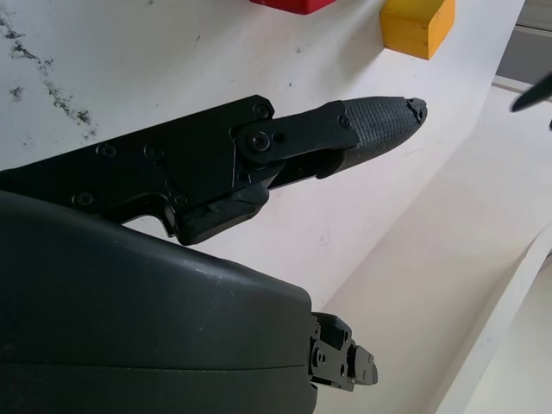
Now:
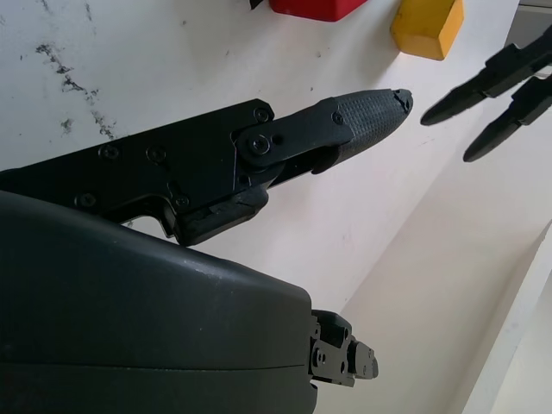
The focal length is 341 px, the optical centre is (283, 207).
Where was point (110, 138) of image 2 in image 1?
[66, 112]
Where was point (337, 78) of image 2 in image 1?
[318, 76]
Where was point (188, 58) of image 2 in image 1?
[154, 39]
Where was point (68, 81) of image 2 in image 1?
[19, 47]
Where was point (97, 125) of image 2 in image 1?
[51, 97]
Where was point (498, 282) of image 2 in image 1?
[478, 296]
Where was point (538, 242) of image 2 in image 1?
[520, 260]
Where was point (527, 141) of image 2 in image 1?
[518, 158]
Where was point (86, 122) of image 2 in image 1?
[39, 92]
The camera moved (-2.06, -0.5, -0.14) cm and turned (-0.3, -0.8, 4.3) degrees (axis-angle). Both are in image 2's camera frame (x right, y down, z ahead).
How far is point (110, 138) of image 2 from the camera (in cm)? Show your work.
Same point in image 1: (66, 112)
Lens distortion: small
Corrected for the turn = (66, 112) rotated by (0.3, 0.8, -4.3) degrees = (66, 127)
Disparity in x = 66 − 110 = -44 px
Pixels from centre = 66 − 283 = -217 px
Depth = (focal length × move right − pixels from centre × move ahead) / disparity = (341 × (-2.06) − (-217) × (-0.14)) / (-44) = (-702.46 − 30.38) / (-44) = -732.84 / (-44) = 16.7 cm
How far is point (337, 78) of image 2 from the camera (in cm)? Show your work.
Same point in image 1: (318, 76)
Lens distortion: small
Corrected for the turn = (318, 76) rotated by (0.3, 0.8, -4.3) degrees = (313, 71)
Disparity in x = 313 − 337 = -24 px
Pixels from centre = 313 − 283 = 30 px
Depth = (focal length × move right − pixels from centre × move ahead) / disparity = (341 × (-2.06) − 30 × (-0.14)) / (-24) = (-702.46 − (-4.2)) / (-24) = -698.26 / (-24) = 29.1 cm
